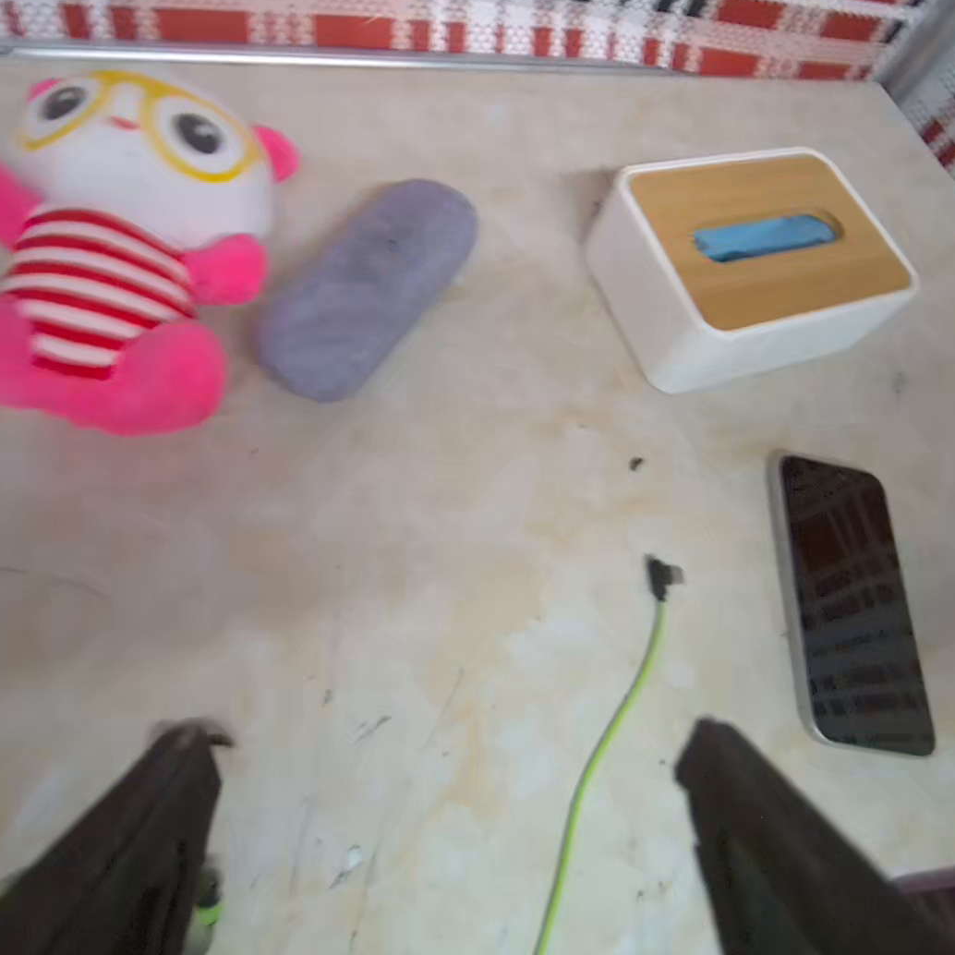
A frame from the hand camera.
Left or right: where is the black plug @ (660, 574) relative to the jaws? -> Right, as far as I can tell.
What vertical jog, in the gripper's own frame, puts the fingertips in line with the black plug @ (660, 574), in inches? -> It's 5.3 inches down in the gripper's frame.
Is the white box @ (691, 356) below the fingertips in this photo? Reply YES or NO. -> NO.
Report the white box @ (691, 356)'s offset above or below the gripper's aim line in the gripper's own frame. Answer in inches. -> The gripper should go 1.9 inches down.
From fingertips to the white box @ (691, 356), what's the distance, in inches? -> 12.1 inches.
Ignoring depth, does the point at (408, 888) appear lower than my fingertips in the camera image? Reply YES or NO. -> YES.
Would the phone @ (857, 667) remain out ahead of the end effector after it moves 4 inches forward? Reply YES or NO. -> YES.
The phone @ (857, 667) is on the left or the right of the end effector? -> Right, judging by the image.
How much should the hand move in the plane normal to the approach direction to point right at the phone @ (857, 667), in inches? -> Move 8.4 inches right and 6.7 inches down.
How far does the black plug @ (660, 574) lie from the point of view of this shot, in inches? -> It's roughly 13.0 inches from the lens.
